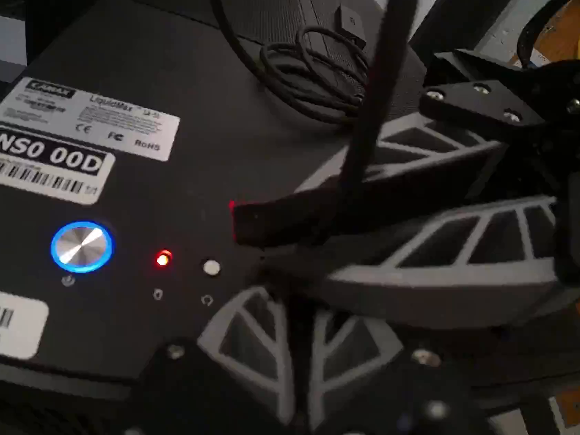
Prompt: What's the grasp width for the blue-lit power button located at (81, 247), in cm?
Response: 2 cm wide.

